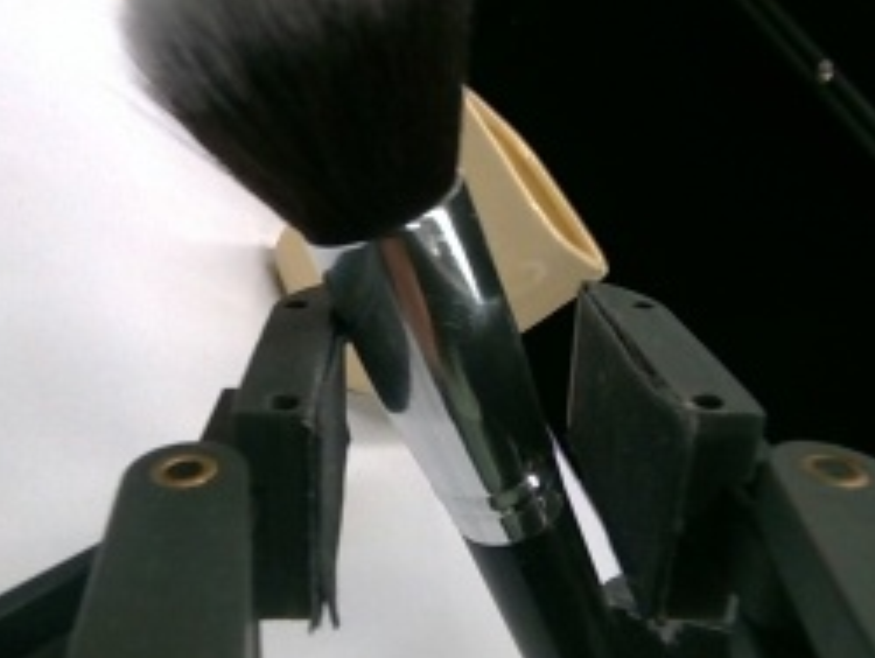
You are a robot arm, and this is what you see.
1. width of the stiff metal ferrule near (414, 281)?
1.7 centimetres
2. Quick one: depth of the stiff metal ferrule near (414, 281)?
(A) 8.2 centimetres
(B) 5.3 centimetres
A
